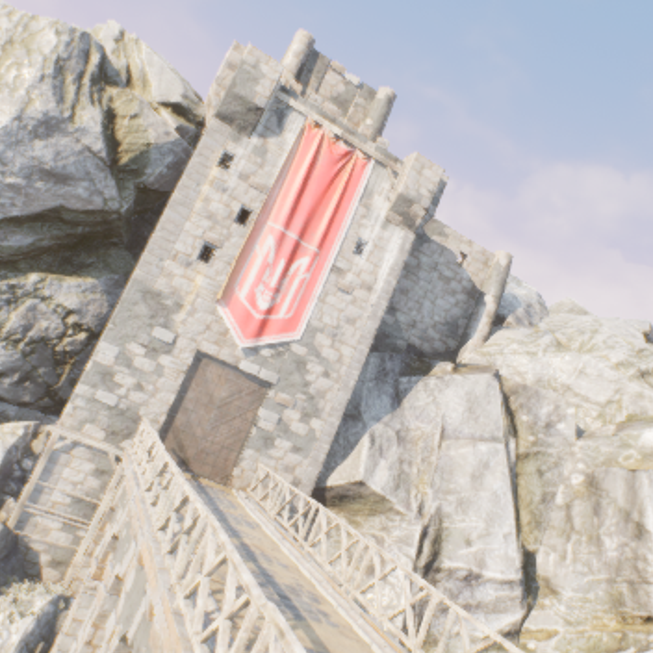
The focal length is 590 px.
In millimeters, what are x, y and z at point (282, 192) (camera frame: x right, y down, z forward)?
(-1576, -4998, 22001)

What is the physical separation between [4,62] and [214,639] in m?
20.2

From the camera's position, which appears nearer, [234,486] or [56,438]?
[56,438]

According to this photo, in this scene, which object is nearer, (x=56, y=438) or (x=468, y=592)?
(x=56, y=438)

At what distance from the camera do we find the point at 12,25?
68.6 feet

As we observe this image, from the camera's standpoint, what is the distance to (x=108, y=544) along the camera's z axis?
53.9 feet

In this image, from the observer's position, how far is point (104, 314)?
70.6 ft

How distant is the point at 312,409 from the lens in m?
22.4

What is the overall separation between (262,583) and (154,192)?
53.5ft

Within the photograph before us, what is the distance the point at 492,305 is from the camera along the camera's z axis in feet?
93.0

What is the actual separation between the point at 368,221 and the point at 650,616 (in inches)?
657

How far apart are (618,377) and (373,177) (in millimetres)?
13901

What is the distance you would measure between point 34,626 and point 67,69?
1777cm

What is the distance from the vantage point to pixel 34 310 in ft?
66.1

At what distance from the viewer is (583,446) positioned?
973 inches

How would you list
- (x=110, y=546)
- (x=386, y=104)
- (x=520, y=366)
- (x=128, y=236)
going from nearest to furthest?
(x=110, y=546)
(x=128, y=236)
(x=520, y=366)
(x=386, y=104)

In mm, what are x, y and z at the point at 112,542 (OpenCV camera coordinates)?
(-5774, 5846, 16430)

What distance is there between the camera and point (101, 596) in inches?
541

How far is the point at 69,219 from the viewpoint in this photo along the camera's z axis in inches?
823

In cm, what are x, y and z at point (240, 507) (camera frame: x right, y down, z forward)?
(-258, 548, 1822)

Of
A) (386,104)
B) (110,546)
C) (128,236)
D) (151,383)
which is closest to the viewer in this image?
(110,546)

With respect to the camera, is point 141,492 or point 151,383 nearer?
point 141,492

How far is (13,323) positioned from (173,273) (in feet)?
17.4
